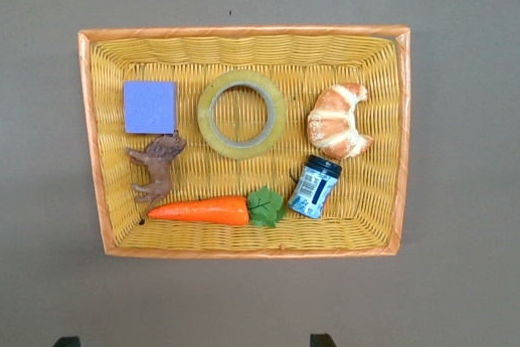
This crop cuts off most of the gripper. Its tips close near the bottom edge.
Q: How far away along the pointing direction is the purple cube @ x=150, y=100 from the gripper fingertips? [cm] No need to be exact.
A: 32 centimetres.
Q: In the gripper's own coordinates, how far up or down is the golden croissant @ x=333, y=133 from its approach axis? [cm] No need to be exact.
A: 10 centimetres up.
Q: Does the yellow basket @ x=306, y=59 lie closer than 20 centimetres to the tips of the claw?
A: No.
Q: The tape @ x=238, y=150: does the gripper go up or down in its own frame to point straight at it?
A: Up.
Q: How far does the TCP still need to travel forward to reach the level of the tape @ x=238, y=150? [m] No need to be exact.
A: 0.34 metres.
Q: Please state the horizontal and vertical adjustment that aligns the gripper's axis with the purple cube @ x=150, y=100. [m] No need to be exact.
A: 0.07 metres left; 0.14 metres up.
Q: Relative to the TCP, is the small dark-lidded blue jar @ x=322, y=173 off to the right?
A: Yes.
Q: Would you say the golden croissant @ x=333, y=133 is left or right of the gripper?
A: Right.
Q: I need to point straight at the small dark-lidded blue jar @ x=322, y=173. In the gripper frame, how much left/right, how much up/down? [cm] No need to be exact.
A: 14 centimetres right; 5 centimetres up.
